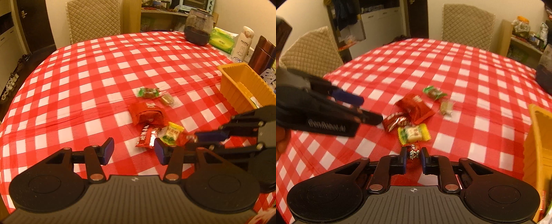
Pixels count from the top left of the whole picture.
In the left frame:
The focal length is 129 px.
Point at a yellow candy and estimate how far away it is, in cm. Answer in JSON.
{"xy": [171, 133], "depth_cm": 20.0}
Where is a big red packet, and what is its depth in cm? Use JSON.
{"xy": [146, 114], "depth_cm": 20.5}
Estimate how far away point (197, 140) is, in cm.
17.7
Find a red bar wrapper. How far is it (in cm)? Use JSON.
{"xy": [146, 138], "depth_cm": 19.4}
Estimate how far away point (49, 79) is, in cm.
29.8
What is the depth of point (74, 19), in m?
0.729
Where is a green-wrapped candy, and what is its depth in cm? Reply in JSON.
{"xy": [149, 92], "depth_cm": 25.0}
